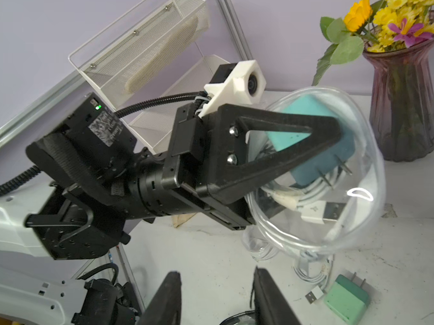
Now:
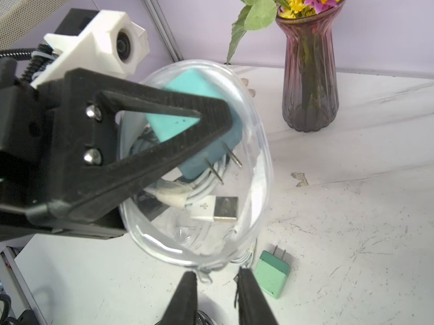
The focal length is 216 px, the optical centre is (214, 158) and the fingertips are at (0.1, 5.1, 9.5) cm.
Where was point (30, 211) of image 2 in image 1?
[197, 189]
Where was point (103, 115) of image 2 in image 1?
[239, 132]
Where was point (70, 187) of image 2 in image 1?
[219, 176]
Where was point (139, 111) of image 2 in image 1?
[262, 130]
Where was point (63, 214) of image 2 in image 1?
[214, 193]
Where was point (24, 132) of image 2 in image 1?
[197, 144]
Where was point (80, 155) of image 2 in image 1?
[225, 157]
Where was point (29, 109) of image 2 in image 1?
[199, 131]
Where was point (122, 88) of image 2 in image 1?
[252, 114]
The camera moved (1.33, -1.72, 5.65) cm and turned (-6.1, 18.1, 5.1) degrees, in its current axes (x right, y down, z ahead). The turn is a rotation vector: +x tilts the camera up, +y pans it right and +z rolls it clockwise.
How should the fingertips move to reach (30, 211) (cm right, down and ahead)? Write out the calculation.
Same point in image 1: (197, 189)
Lens distortion: small
Without the rotation = (197, 189) rotated by (6.1, -18.1, -5.1) degrees = (127, 172)
Shift in x = 127 - 30 = 97 px
Pixels from centre = 127 - 214 = -87 px
Depth = (focal length × move right - pixels from centre × move ahead) / shift = (216 × 1.33 - (-87) × 5.65) / 97 = (287.28 - (-491.55)) / 97 = 778.83 / 97 = 8.0 cm
Right of the camera ≈ -6.9 cm
Down from the camera ≈ 1.8 cm
Offset = (right, down, depth) - fingertips = (-6.9, 1.8, 8.0) - (0.1, 5.1, 9.5) = (-7.0, -3.3, -1.5) cm
Between the fingers? no
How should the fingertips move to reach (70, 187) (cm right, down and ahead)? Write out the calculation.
Same point in image 1: (219, 176)
Lens distortion: small
Without the rotation = (219, 176) rotated by (6.1, -18.1, -5.1) degrees = (150, 156)
Shift in x = 150 - 70 = 80 px
Pixels from centre = 150 - 214 = -64 px
Depth = (focal length × move right - pixels from centre × move ahead) / shift = (216 × 1.33 - (-64) × 5.65) / 80 = (287.28 - (-361.6)) / 80 = 648.88 / 80 = 8.1 cm
Right of the camera = (x - centre x) × depth / focal length = (70 - 214) × 8.1 / 216 = -5.4 cm
Down from the camera = (y - centre y) × depth / focal length = (187 - 158) × 8.1 / 216 = 1.1 cm
Offset = (right, down, depth) - fingertips = (-5.4, 1.1, 8.1) - (0.1, 5.1, 9.5) = (-5.5, -4.0, -1.4) cm
Between the fingers? no
